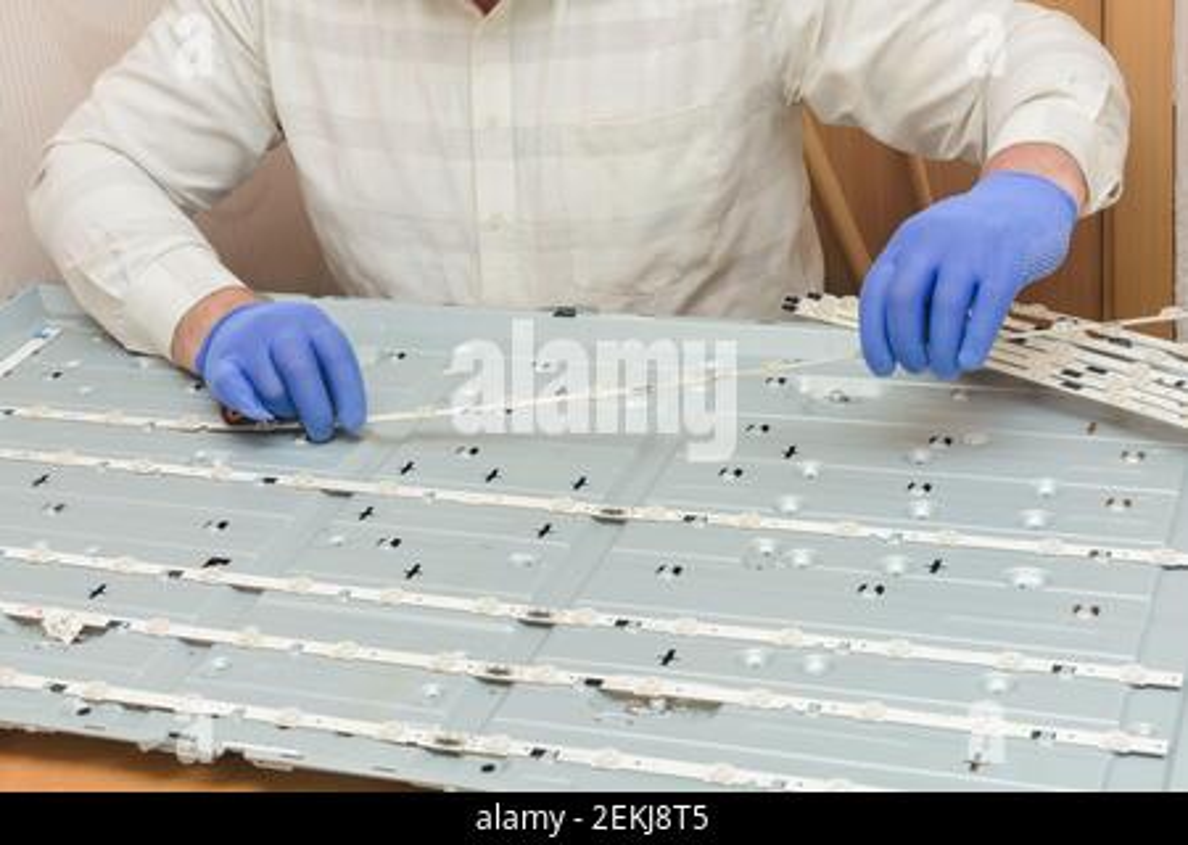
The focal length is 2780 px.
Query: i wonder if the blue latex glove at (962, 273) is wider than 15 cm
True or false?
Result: False.
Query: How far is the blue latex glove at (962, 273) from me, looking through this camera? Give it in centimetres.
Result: The camera is 170.4 cm from the blue latex glove at (962, 273).
